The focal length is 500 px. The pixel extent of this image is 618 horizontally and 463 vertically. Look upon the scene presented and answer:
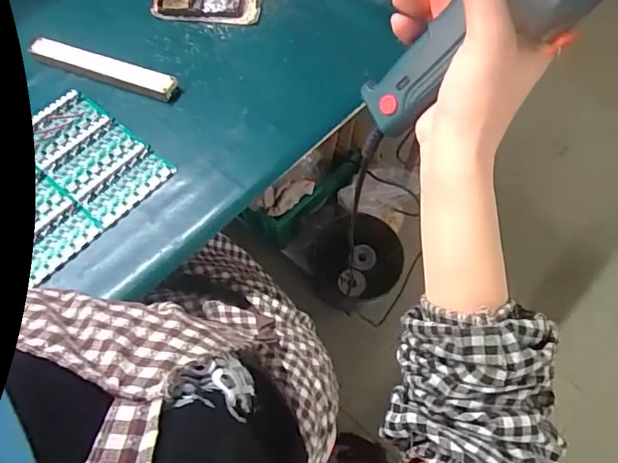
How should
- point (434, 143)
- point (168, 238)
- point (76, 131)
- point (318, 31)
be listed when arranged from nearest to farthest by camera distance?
point (434, 143), point (168, 238), point (76, 131), point (318, 31)

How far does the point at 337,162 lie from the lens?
1234 mm

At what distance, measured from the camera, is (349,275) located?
3.844 ft

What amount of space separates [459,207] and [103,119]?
460 mm

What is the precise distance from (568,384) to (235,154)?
1.005 m

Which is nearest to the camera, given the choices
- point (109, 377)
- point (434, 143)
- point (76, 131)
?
point (109, 377)

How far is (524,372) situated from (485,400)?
0.092ft

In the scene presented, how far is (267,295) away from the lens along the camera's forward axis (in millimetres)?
599

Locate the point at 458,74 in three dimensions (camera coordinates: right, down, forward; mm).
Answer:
(81, -85, 272)

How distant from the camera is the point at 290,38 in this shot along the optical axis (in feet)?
2.175

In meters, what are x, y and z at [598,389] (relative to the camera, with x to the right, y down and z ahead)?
(0.668, 0.365, 1.157)

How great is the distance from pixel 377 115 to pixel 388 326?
2.918 ft

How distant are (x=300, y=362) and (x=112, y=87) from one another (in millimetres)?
406

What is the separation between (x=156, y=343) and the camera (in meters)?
0.285

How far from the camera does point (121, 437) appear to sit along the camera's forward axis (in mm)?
209

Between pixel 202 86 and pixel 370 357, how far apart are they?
760mm

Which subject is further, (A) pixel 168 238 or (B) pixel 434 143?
(A) pixel 168 238

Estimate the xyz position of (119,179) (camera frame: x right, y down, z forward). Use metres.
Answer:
(-0.209, -0.057, 0.553)

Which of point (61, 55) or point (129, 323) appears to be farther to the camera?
point (61, 55)

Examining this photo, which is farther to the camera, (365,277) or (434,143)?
(365,277)

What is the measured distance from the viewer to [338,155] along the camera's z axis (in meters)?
1.222

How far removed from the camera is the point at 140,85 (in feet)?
2.000

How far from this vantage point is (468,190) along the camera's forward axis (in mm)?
288
